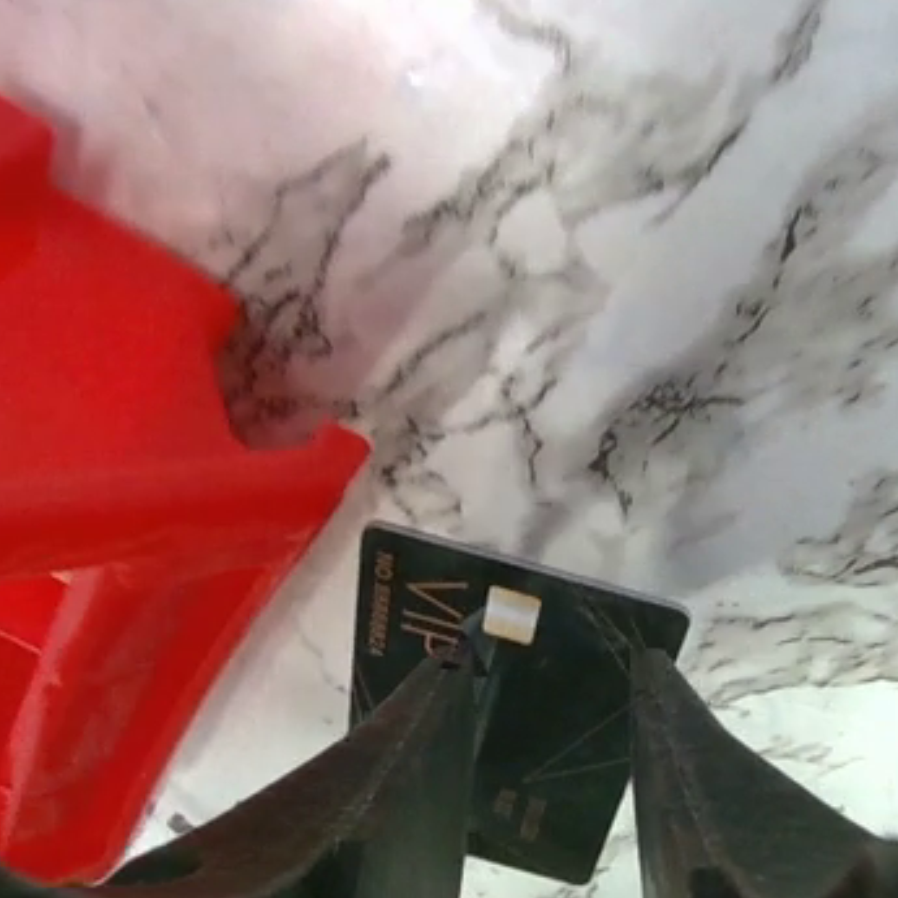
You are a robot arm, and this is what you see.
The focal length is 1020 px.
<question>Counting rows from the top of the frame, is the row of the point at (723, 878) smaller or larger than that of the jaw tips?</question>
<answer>The row number is larger for the point at (723, 878).</answer>
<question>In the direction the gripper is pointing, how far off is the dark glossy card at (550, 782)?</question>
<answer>1.0 centimeters from the fingertips.</answer>
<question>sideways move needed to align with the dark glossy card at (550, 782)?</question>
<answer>0.2 centimeters left to line up with the dark glossy card at (550, 782).</answer>
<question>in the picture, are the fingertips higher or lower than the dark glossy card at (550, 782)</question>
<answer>The fingertips are higher in the picture.</answer>
